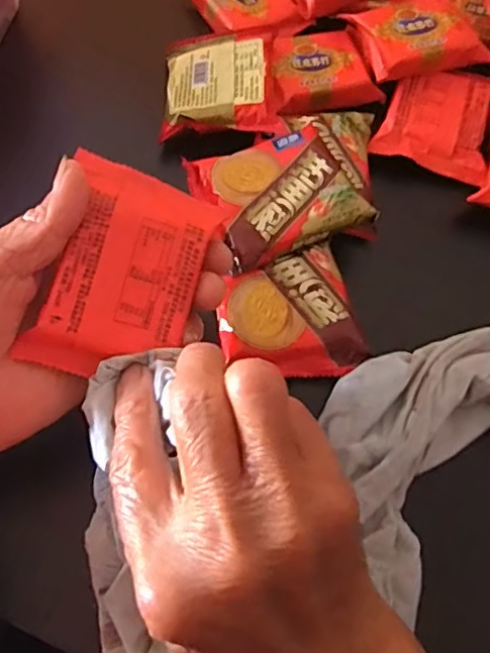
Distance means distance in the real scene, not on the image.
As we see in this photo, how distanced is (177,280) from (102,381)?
0.166 ft

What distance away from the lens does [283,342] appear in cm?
30.2

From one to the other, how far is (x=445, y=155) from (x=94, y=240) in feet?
0.78

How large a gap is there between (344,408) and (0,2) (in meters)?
0.35

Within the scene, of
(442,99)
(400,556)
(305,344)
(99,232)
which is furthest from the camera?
(442,99)

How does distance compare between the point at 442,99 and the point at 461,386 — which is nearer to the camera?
the point at 461,386

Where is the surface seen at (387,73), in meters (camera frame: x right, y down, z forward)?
(0.090, -0.162, 0.365)

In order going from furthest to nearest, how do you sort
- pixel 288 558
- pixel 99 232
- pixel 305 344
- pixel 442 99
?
pixel 442 99, pixel 305 344, pixel 99 232, pixel 288 558

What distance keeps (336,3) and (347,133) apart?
0.399 feet

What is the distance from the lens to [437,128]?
362mm

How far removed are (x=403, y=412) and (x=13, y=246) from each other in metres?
0.19

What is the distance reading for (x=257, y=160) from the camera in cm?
32.8

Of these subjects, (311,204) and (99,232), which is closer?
(99,232)

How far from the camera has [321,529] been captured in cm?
18.4

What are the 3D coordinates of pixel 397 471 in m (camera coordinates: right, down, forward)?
(0.065, 0.061, 0.279)

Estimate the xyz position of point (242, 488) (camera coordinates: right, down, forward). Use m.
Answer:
(-0.001, 0.046, 0.181)

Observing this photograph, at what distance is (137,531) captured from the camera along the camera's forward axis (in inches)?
7.45

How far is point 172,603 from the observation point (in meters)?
0.17

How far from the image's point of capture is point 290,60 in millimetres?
381

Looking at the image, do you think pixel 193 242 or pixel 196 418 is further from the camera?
pixel 193 242

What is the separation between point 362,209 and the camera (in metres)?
0.32

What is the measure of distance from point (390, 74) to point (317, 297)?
0.17 metres

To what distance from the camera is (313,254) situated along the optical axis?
0.32 metres
